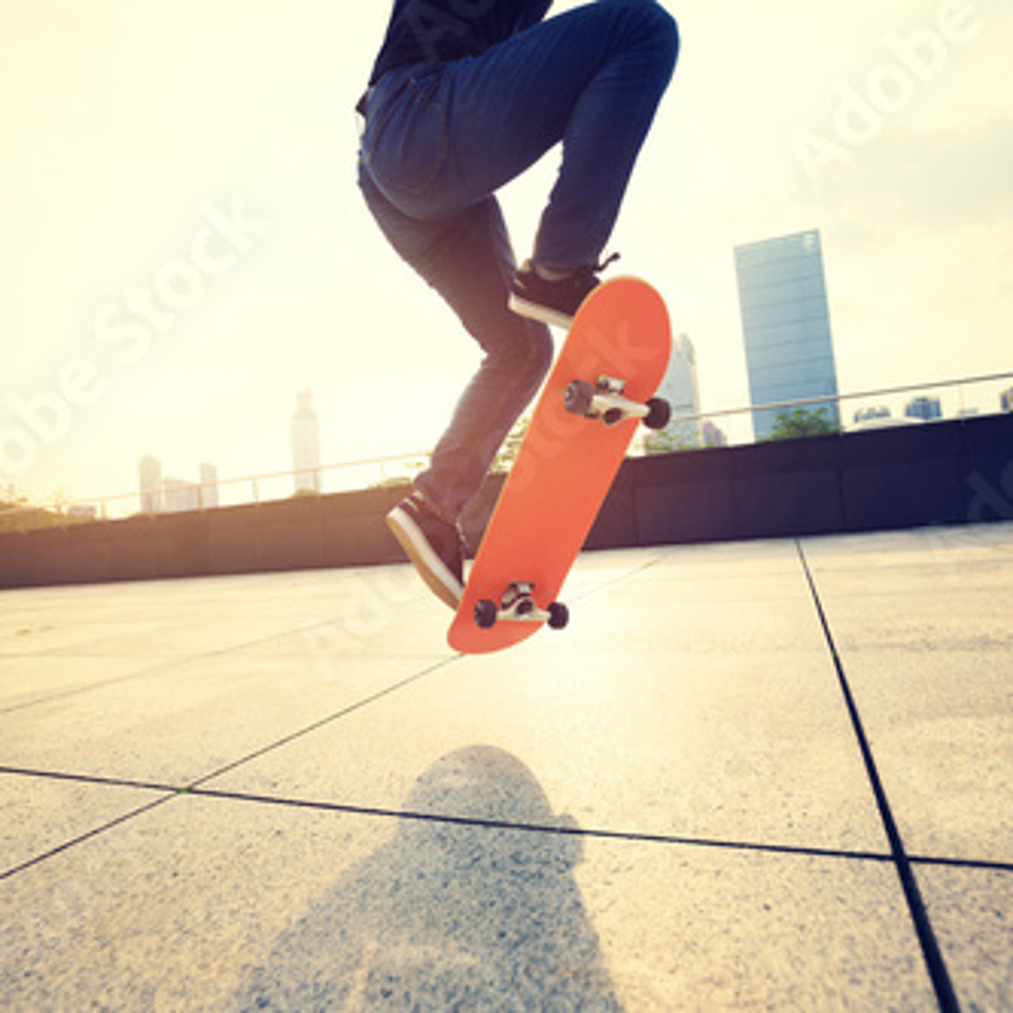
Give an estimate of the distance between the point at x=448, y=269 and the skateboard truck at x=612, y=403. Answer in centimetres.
Around 48.5 centimetres
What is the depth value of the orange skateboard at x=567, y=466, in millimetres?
Around 1479 millimetres
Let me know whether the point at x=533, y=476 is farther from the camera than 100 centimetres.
Yes
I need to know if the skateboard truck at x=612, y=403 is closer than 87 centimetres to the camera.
No
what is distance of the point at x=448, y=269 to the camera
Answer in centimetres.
Around 156.0 centimetres
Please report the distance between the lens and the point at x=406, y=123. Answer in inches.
Around 50.7 inches
